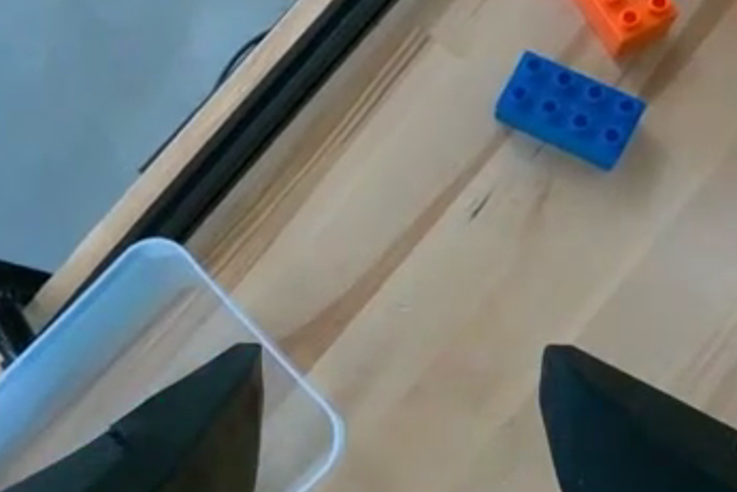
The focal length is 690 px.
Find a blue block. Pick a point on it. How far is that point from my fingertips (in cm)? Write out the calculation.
Where the fingertips would meet: at (415, 380), depth: about 11.0 cm
Blue block: at (557, 105), depth: about 33.2 cm
Ahead = object depth - fingertip depth = 33.2 - 11.0 = 22.2 cm
Right of the fingertips: about 8.9 cm
Down from the fingertips: about -9.3 cm
Straight-line distance = sqrt(ahead^2 + right^2 + down^2) = sqrt(22.2^2 + 8.9^2 + (-9.3)^2) = 25.7 cm
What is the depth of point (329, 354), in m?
0.345
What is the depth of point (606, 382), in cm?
9.1
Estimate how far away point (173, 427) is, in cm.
7.6
